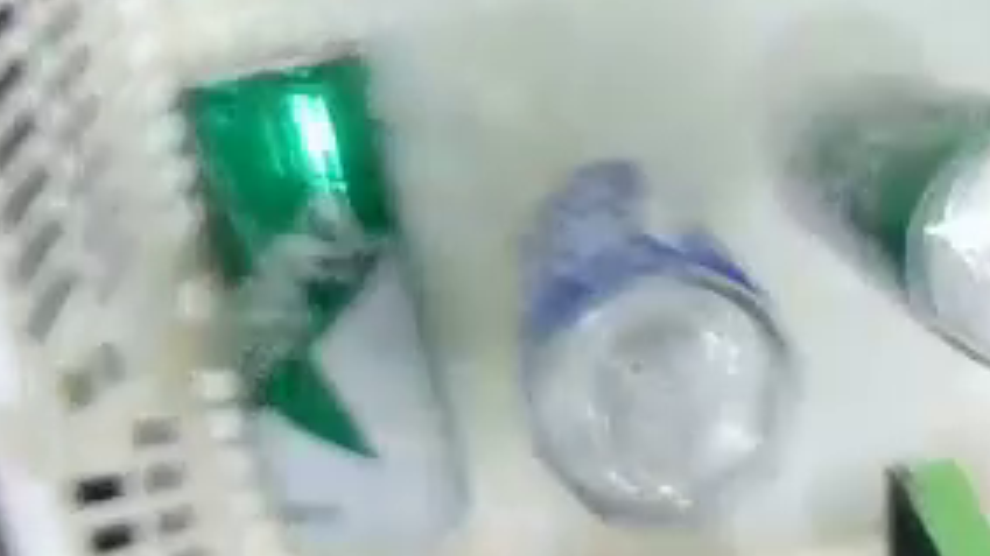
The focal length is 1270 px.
1. Is the breadth of the green can near (355,445) smaller than 8.6 centimeters?
A. Yes
B. No
A. Yes
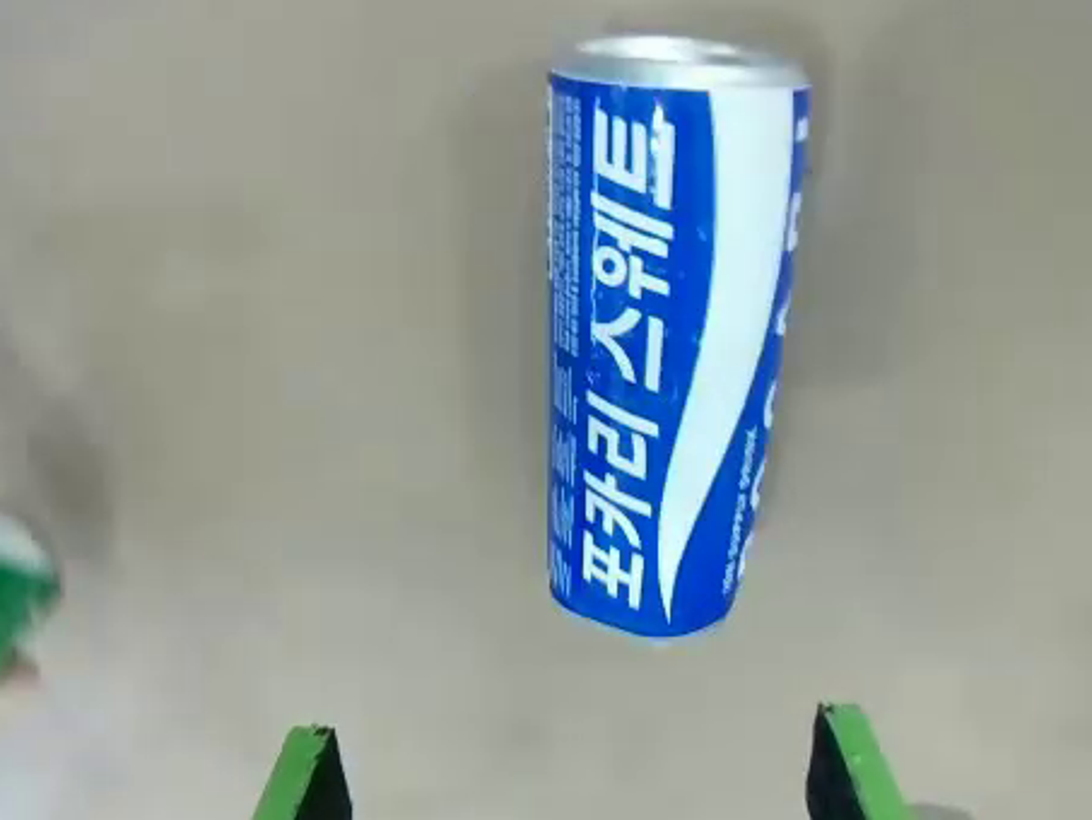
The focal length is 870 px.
2. Is the breadth of the blue can smaller than 2.4 centimeters?
A. Yes
B. No
B. No
